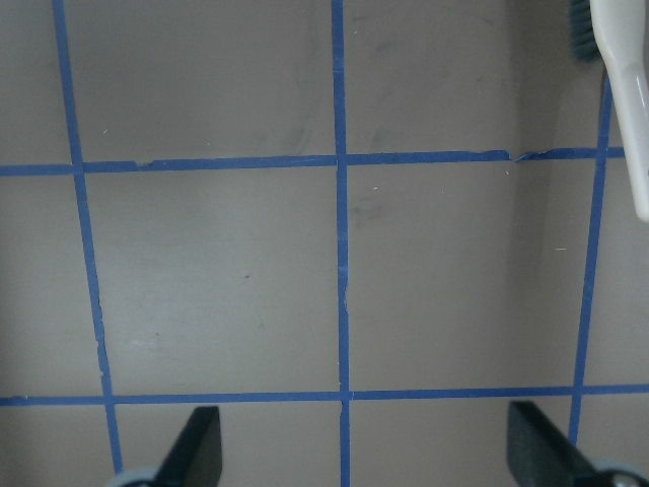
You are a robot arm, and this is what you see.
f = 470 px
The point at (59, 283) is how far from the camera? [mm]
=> Roughly 462 mm
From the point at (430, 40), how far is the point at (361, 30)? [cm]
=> Roughly 6.0 cm
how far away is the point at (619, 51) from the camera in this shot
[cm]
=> Roughly 35.2 cm
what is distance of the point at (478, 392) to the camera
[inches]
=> Roughly 18.9 in
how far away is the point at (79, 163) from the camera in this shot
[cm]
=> Roughly 43.5 cm
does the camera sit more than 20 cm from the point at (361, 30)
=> Yes
